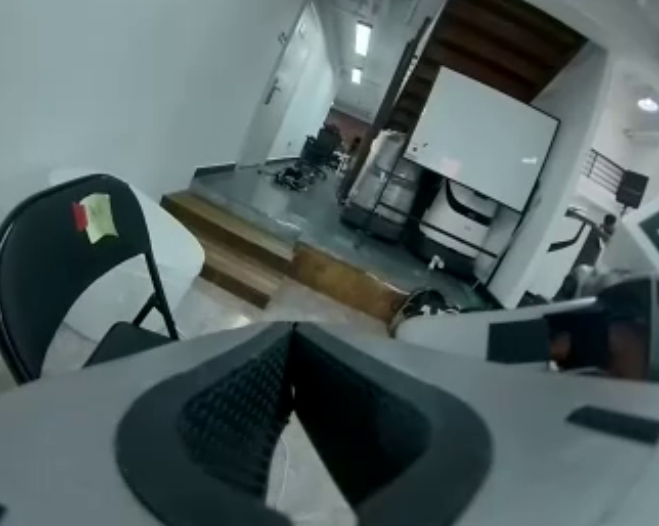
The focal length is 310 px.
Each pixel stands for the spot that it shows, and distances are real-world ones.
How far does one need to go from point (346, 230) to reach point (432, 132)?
1.241 m

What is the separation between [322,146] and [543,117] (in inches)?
175.33

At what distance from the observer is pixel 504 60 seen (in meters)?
2.445

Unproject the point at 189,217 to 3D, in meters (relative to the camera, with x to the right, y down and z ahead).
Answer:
(-0.990, -0.286, 2.051)

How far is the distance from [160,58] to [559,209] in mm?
3044

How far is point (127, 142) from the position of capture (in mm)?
1352

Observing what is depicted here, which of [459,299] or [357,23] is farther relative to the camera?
[357,23]

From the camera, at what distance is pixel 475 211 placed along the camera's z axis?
3.014 metres

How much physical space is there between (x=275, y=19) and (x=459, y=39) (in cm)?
182.0

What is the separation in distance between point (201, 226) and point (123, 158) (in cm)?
75.9

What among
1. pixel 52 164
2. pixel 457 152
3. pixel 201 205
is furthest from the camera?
pixel 457 152

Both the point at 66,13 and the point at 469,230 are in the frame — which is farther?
the point at 469,230

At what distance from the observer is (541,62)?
234.9 cm

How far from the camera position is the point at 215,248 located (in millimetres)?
1970

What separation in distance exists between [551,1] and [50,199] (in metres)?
3.098

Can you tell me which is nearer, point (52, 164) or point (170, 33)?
point (52, 164)

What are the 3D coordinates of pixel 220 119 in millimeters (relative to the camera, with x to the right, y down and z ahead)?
(-917, -1174, 2283)

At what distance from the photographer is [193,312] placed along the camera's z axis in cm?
150.9

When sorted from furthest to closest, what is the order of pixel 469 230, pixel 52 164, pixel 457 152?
pixel 469 230, pixel 457 152, pixel 52 164

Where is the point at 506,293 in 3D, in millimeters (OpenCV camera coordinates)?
(1508, 319, 2609)

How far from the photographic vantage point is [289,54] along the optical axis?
9.710 feet

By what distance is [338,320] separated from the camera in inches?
84.12

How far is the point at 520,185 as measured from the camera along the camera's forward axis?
8.469 feet
